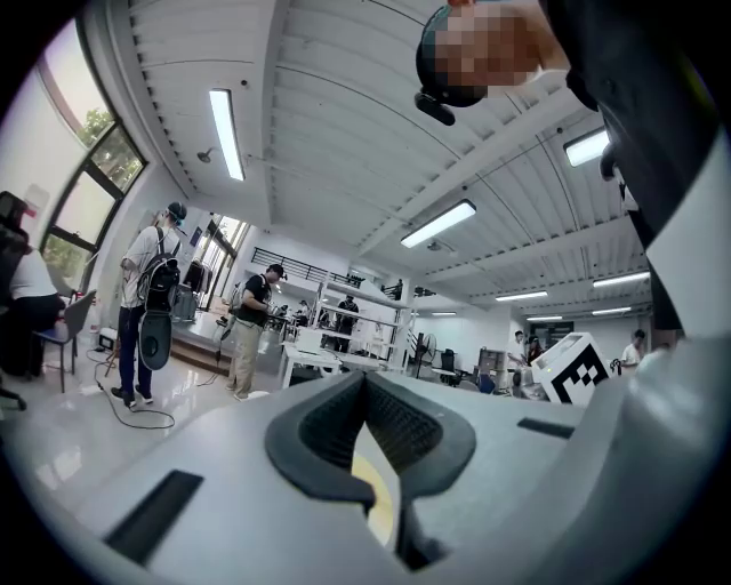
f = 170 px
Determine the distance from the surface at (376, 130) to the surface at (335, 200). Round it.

approximately 4 feet

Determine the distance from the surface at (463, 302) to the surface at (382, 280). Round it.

approximately 9 feet

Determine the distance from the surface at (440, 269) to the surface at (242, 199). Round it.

approximately 14 feet

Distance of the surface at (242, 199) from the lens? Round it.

approximately 8 feet

